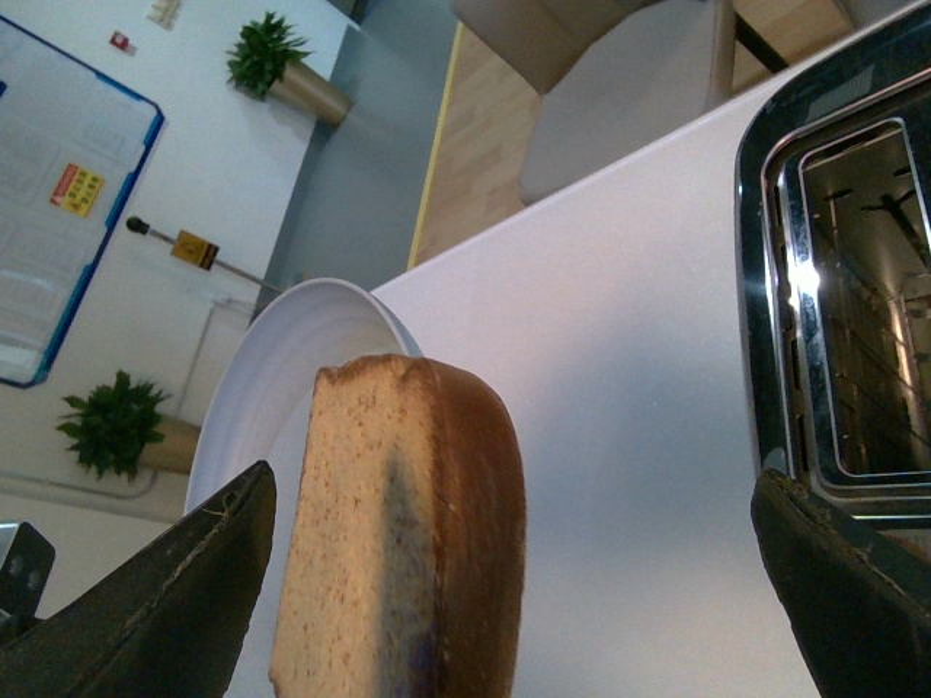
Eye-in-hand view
Question: If the photo were rotated 360 degrees, which side would the plate at (278, 378) end up on, left or right?
Answer: left

Question: Relative to the plate at (278, 378), is steering to the left a move away from or toward it?
Answer: toward

